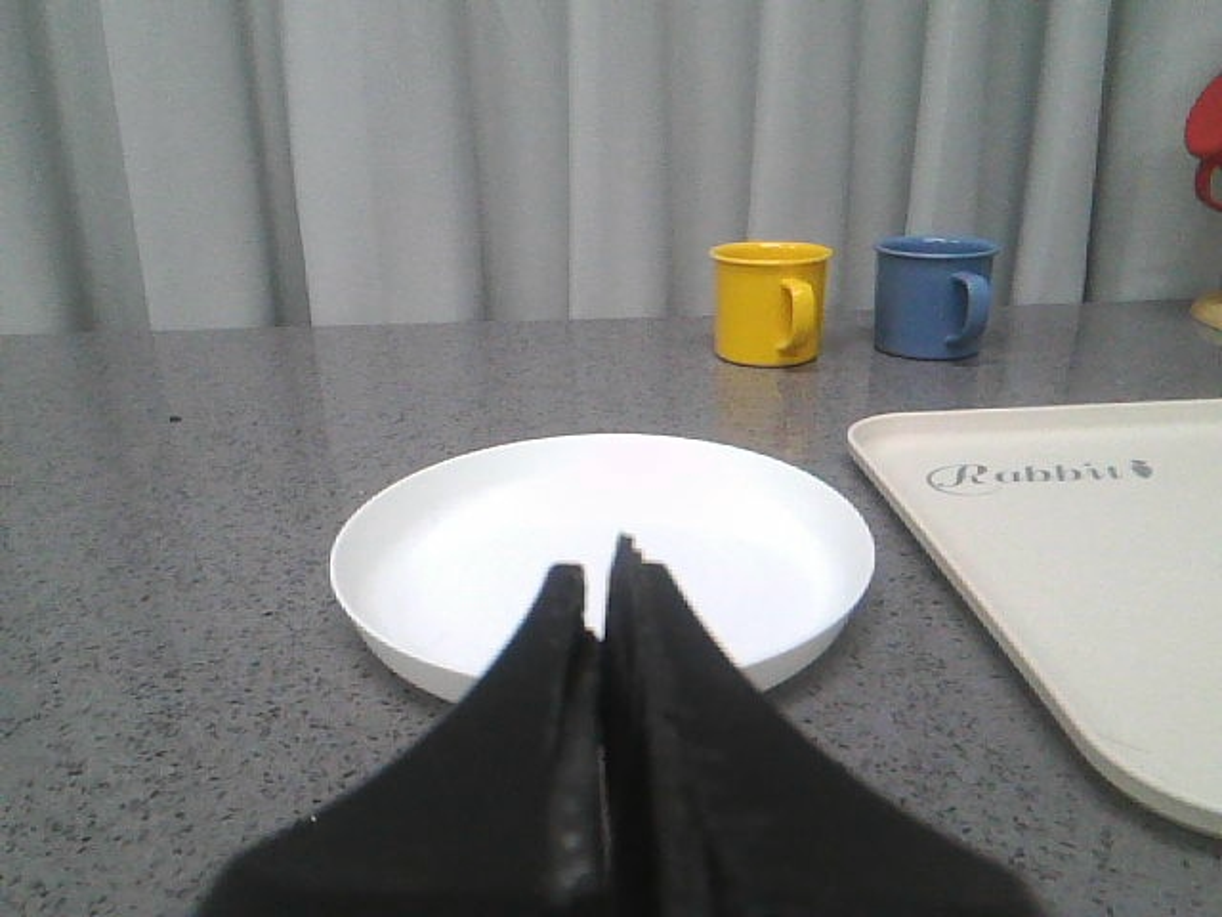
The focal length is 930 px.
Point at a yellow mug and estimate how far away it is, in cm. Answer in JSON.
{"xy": [770, 281], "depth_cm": 55.4}
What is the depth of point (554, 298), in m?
0.728
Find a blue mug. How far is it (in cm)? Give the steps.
Pixel: (930, 285)
Opposite edges: (875, 297), (990, 297)
Span in pixels = 990 - 875 = 115 px
Actual span ≈ 7.3 cm
Depth = focal length × actual span / span in pixels = 930 × 7.3 / 115 = 59.0 cm
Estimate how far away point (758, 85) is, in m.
0.693
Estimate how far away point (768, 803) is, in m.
0.067
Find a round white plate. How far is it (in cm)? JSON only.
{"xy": [440, 564], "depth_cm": 34.5}
